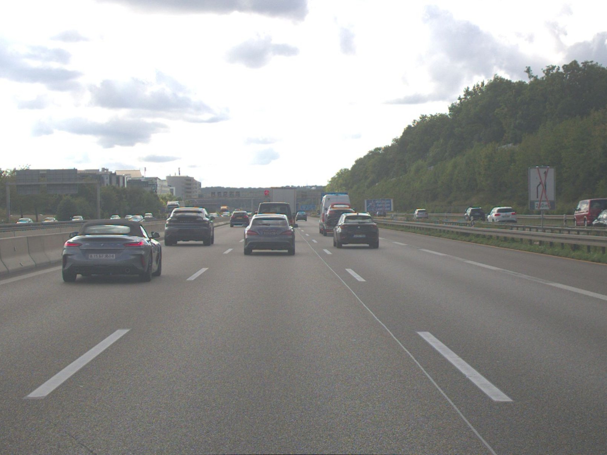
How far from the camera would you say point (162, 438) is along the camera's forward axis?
28.3 feet

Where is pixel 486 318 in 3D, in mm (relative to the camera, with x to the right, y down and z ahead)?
(2609, 1287, 18518)

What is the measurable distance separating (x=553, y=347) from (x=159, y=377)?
4997mm

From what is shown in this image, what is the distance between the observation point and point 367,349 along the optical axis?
1436 cm

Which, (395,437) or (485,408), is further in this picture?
(485,408)

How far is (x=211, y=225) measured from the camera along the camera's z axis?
54528mm

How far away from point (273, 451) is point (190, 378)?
364 centimetres

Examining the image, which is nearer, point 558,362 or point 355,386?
point 355,386

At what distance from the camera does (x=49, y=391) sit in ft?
35.7

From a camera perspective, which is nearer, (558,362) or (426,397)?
(426,397)

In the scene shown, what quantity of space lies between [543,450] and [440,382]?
3.37 meters

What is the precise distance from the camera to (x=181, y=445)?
27.8 ft

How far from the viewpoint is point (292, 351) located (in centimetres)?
1421

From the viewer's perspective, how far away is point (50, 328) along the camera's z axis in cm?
1670

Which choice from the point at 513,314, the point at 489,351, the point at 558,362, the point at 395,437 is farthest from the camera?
the point at 513,314

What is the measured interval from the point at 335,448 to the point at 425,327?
877 centimetres

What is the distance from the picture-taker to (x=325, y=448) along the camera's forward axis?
27.5ft

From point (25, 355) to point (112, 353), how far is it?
0.91 m

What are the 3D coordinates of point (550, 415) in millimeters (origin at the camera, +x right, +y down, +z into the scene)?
(1865, 1413, 9840)

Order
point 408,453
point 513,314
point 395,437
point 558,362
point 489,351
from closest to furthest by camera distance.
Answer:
1. point 408,453
2. point 395,437
3. point 558,362
4. point 489,351
5. point 513,314

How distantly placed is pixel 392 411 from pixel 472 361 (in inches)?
137

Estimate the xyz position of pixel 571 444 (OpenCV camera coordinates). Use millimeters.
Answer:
(1776, 1431, 8639)

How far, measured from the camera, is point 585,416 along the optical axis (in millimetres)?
9832
